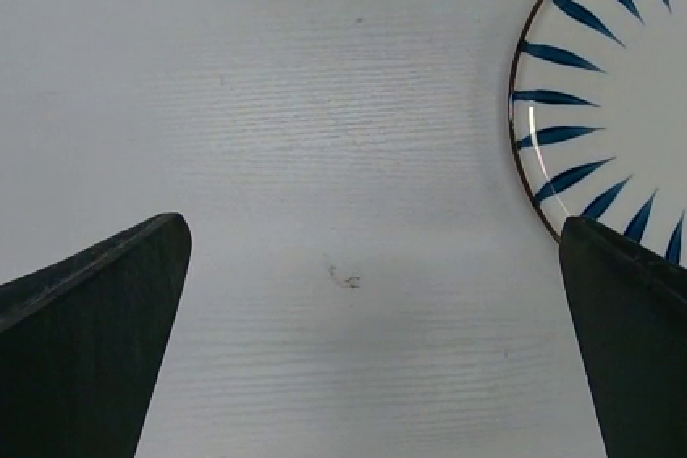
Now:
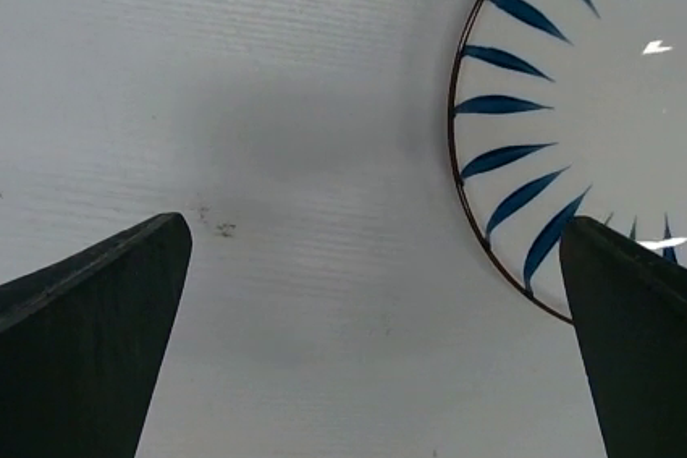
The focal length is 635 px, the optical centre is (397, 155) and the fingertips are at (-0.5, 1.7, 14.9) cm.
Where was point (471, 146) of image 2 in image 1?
[539, 173]
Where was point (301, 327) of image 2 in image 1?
[430, 359]
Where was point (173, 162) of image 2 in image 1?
[302, 233]
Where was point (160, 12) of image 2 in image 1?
[276, 118]
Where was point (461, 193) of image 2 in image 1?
[541, 215]
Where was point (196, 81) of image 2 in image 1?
[310, 166]
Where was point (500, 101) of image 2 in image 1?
[556, 131]
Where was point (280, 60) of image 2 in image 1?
[372, 137]
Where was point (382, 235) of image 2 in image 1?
[483, 266]
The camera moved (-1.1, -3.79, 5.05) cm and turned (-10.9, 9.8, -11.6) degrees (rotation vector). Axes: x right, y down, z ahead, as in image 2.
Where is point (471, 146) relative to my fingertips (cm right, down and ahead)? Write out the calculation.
In image 1: (539, 173)
Lens distortion: small
With the camera's turn undone = (539, 173) rotated by (10.9, -9.8, 11.6) degrees = (435, 70)
Disparity in y = 70 - 146 = -76 px
Pixels from centre = 70 - 155 = -85 px
Depth = (focal length × move down - pixels from centre × move ahead) / disparity = (635 × (-3.79) - (-85) × 5.05) / (-76) = (-2406.65 - (-429.25)) / (-76) = -1977.4 / (-76) = 26.0 cm
Right of the camera = (x - centre x) × depth / focal length = (471 - 397) × 26.0 / 635 = 3.0 cm
Down from the camera = (y - centre y) × depth / focal length = (146 - 155) × 26.0 / 635 = -0.4 cm
Offset = (right, down, depth) - fingertips = (3.0, -0.4, 26.0) - (-0.5, 1.7, 14.9) = (3.5, -2.1, 11.1) cm
If I closed now, would that point be between the fingertips? no
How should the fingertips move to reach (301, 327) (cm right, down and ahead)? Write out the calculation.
In image 1: (430, 359)
Lens distortion: small
With the camera's turn undone = (430, 359) rotated by (10.9, -9.8, 11.6) degrees = (294, 225)
Disparity in y = 225 - 327 = -102 px
Pixels from centre = 225 - 155 = 70 px
Depth = (focal length × move down - pixels from centre × move ahead) / disparity = (635 × (-3.79) - 70 × 5.05) / (-102) = (-2406.65 - 353.5) / (-102) = -2760.15 / (-102) = 27.1 cm
Right of the camera = (x - centre x) × depth / focal length = (301 - 397) × 27.1 / 635 = -4.1 cm
Down from the camera = (y - centre y) × depth / focal length = (327 - 155) × 27.1 / 635 = 7.3 cm
Offset = (right, down, depth) - fingertips = (-4.1, 7.3, 27.1) - (-0.5, 1.7, 14.9) = (-3.6, 5.6, 12.2) cm
If I closed now, would that point be between the fingertips? no
